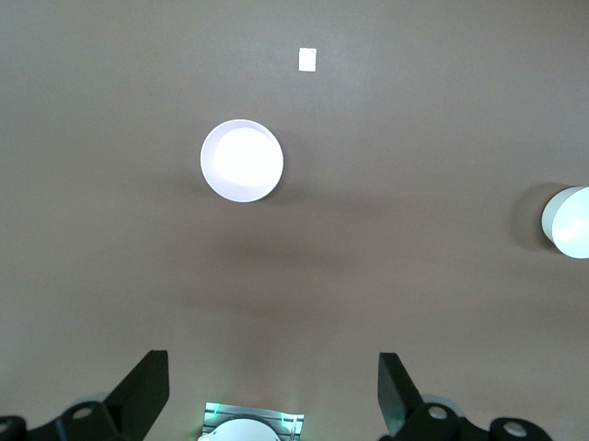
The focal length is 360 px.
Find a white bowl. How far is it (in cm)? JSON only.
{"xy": [242, 161], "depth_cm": 56.2}
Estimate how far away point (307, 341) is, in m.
0.670
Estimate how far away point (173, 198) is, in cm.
58.4
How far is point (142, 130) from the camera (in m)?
0.549
